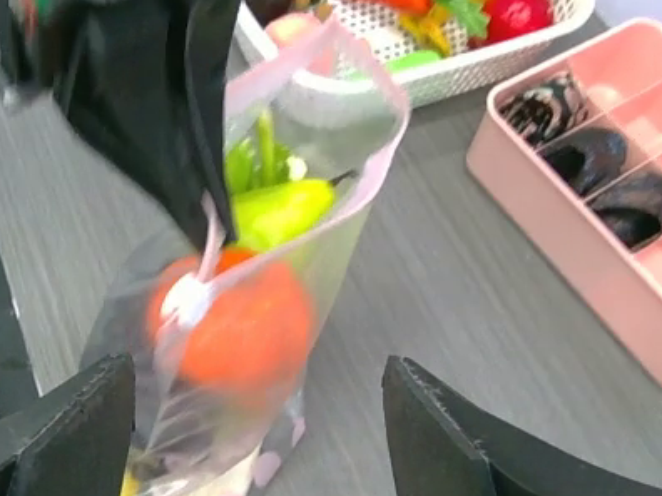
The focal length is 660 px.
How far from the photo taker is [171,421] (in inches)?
12.20

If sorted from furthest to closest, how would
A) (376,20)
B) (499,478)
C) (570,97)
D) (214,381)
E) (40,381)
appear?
(376,20) → (570,97) → (40,381) → (214,381) → (499,478)

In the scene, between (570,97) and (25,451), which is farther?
(570,97)

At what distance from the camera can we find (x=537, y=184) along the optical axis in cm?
57.2

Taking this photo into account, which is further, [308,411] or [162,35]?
[308,411]

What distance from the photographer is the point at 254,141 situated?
31.2 cm

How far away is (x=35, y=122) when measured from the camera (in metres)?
0.584

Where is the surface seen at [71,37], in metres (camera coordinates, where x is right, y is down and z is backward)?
(-0.074, -0.060, -0.185)

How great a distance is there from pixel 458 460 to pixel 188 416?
240 millimetres

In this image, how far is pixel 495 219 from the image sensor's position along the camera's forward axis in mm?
627

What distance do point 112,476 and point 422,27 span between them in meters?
0.621

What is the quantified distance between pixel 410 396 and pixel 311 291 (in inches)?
6.90

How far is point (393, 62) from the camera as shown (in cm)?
63.4

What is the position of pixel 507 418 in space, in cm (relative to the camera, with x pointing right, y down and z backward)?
(14.1, 13.7, -53.2)

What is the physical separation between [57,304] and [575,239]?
1.408 feet

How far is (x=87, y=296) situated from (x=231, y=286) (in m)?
0.292

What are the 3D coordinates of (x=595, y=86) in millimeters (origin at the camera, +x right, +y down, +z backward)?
(273, -167, -719)

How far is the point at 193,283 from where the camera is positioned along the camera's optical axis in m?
0.271

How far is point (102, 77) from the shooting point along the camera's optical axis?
18.8 cm

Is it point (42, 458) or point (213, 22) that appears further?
point (213, 22)

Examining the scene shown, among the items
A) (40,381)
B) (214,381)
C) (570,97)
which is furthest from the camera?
(570,97)

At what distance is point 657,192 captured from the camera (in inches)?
22.11

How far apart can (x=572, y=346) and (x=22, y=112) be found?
53.3 centimetres
